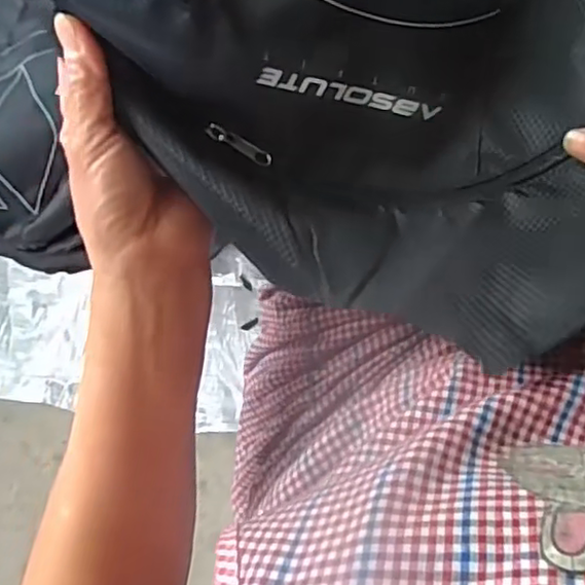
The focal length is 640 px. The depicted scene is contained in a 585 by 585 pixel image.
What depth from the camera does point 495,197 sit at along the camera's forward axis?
311mm

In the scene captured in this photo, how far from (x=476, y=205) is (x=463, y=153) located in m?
0.04

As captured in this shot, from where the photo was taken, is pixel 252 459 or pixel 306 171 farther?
pixel 252 459

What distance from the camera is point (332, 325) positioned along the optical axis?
0.36 meters

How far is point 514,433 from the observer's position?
0.789 feet

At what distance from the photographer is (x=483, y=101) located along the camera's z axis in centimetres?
32.3

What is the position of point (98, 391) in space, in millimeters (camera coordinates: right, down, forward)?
(-89, 45, 335)

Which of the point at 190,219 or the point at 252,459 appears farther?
the point at 252,459

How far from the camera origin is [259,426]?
40.0cm

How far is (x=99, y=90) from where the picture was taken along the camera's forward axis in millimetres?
301

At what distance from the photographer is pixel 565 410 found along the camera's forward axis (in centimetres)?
24.2

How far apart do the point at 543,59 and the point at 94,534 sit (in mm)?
328

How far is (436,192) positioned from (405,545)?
18.6 cm

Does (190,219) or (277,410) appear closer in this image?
(190,219)

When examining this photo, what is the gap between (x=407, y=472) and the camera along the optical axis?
22.2 cm

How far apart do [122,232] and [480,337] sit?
167mm

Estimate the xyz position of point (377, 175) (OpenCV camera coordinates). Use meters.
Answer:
(0.047, -0.063, 0.333)

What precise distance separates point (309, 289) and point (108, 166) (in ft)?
0.35

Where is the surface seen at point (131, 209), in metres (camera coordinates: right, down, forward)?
(-0.070, -0.040, 0.306)

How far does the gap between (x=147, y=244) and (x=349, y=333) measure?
0.382 ft

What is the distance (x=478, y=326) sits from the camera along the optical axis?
0.26m
